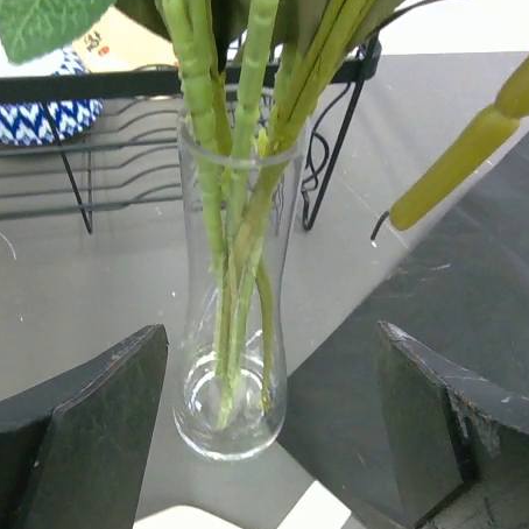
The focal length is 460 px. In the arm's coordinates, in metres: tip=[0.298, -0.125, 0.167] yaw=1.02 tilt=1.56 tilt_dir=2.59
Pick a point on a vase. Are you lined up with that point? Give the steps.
Vase: pixel (228, 410)
Where the gripper would land if lowered straight down: (247, 473)
Gap right in the picture ~ -0.013 m
Gap up in the picture ~ 0.019 m
Picture right, in the arm's axes = (cos(yaw), sin(yaw)) = (cos(1.02), sin(1.02)) = (0.523, 0.852)
Picture up, in the arm's axes = (-sin(yaw), cos(yaw)) = (-0.852, 0.523)
Move = gap right * picture right + gap up * picture up = -0.013 * (0.523, 0.852) + 0.019 * (-0.852, 0.523) = (-0.023, -0.001) m
Goal = tip + move = (0.298, -0.125) + (-0.023, -0.001) = (0.275, -0.126) m
Distance to move = sqrt((-0.023)**2 + (-0.001)**2) = 0.023 m
Lined up (within 0.02 m)? 0.023 >= 0.02, so no
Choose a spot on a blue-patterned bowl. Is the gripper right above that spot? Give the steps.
Blue-patterned bowl: pixel (11, 124)
Where the gripper would land if lowered straight down: (247, 473)
Gap right in the picture ~ -0.207 m
Gap up in the picture ~ 0.252 m
Picture right, in the arm's axes = (cos(yaw), sin(yaw)) = (cos(1.02), sin(1.02)) = (0.523, 0.852)
Picture up, in the arm's axes = (-sin(yaw), cos(yaw)) = (-0.852, 0.523)
Move = gap right * picture right + gap up * picture up = -0.207 * (0.523, 0.852) + 0.252 * (-0.852, 0.523) = (-0.323, -0.045) m
Goal = tip + move = (0.298, -0.125) + (-0.323, -0.045) = (-0.025, -0.170) m
Distance to move = sqrt((-0.323)**2 + (-0.045)**2) = 0.326 m
Lined up (within 0.02 m)? 0.326 >= 0.02, so no
